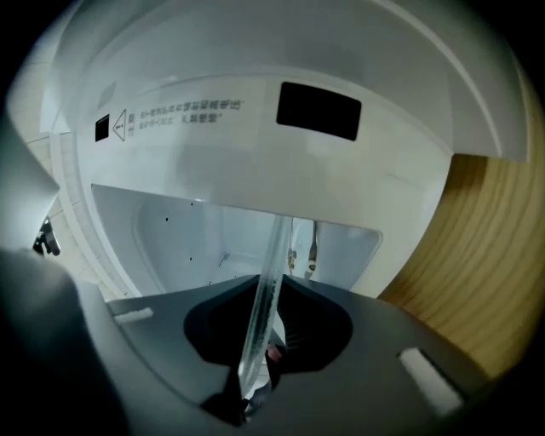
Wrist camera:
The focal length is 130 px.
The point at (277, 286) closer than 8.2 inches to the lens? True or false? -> true
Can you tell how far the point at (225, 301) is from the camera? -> 2.4 inches from the camera.
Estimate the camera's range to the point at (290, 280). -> Around 3.5 inches.
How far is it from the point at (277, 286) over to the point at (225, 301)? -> About 1.7 inches apart.
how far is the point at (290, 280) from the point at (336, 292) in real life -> About 1.3 inches.
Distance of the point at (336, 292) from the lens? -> It's roughly 2.8 inches from the lens.
